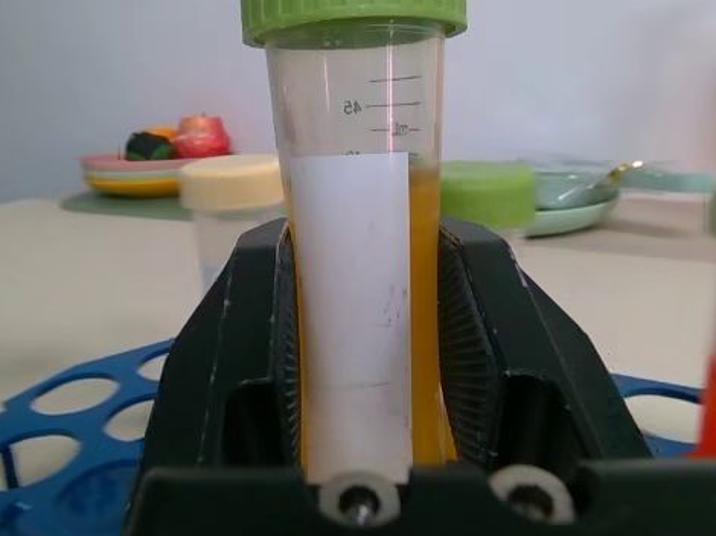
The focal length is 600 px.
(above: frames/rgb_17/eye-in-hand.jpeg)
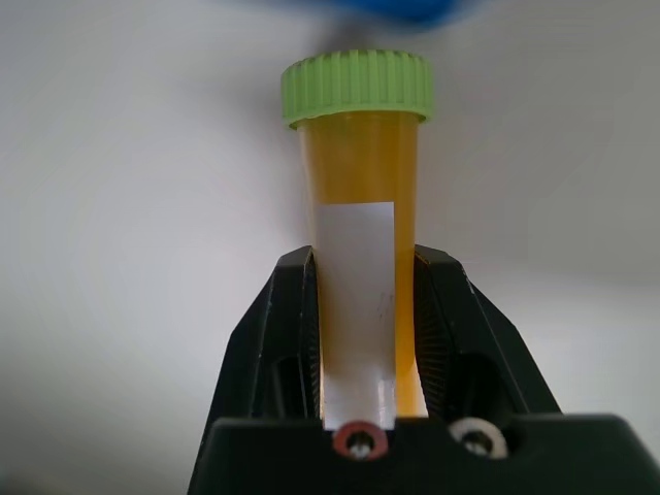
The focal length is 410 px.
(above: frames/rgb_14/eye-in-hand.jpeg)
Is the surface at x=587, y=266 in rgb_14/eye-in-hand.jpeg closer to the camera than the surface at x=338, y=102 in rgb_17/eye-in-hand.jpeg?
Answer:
no
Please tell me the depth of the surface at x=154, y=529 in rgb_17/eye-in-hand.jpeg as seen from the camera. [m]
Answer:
0.054 m
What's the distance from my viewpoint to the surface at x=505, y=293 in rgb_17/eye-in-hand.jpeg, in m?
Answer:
0.078 m
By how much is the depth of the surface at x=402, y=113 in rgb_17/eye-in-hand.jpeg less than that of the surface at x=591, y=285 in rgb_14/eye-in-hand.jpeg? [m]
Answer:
0.030 m
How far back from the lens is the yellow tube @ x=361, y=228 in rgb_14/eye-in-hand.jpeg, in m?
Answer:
0.081 m
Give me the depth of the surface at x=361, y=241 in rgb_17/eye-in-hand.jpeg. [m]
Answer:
0.080 m
